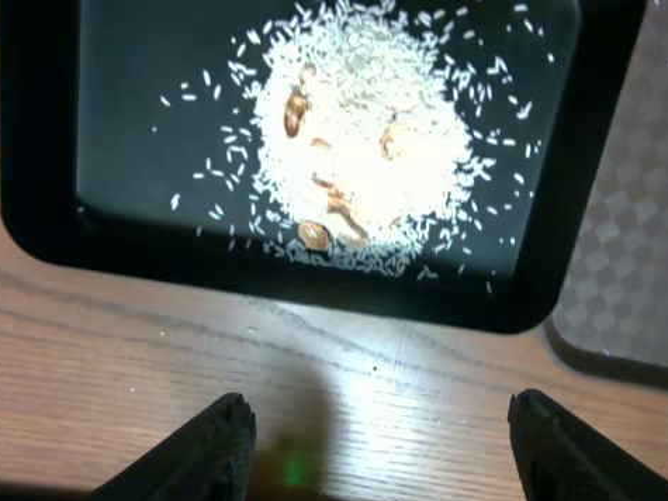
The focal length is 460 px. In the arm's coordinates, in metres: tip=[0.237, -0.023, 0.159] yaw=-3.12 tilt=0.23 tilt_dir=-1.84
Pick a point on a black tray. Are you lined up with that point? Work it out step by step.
Black tray: pixel (96, 169)
Where the gripper would land: (354, 245)
Gap right in the image ≈ -0.137 m
Gap up in the image ≈ 0.040 m
Image right, in the arm's axes = (cos(yaw), sin(yaw)) = (cos(-3.12), sin(-3.12)) = (-1.000, -0.022)
Image up, in the arm's axes = (-sin(yaw), cos(yaw)) = (0.022, -1.000)
Move = gap right × image right + gap up × image up = -0.137 × (-1.000, -0.022) + 0.040 × (0.022, -1.000) = (0.138, -0.037) m
Target = tip + move = (0.237, -0.023) + (0.138, -0.037) = (0.375, -0.060) m
Length of the move = √(0.138² + (-0.037)²) = 0.143 m
Lined up (within 0.02 m)? 0.143 ≥ 0.02, so no
